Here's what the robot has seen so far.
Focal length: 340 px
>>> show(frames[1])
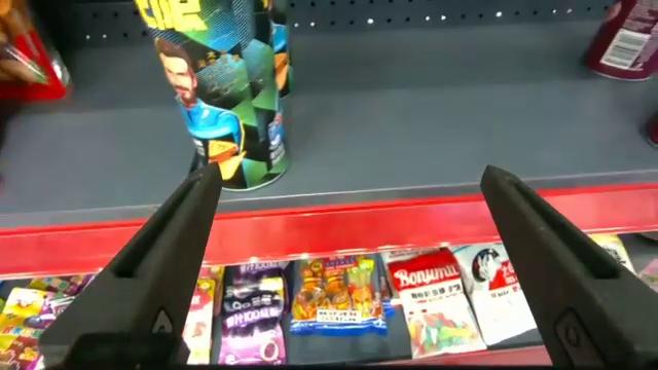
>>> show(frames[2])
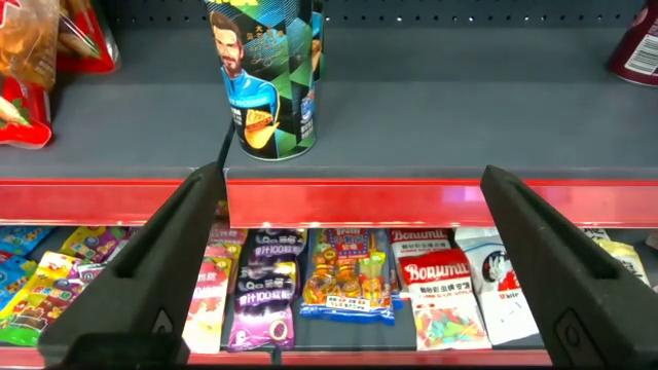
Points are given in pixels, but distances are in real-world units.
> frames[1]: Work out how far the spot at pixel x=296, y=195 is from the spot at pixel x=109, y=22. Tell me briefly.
Approximately 376 millimeters.
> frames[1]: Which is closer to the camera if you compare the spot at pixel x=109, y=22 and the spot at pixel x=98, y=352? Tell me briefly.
The spot at pixel x=98, y=352, it seems.
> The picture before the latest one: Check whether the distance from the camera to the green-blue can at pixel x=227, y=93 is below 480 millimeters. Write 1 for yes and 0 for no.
1
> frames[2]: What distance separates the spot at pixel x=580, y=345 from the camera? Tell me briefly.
Approximately 76 millimeters.
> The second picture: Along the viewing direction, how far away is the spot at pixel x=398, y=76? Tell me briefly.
Its depth is about 376 millimeters.
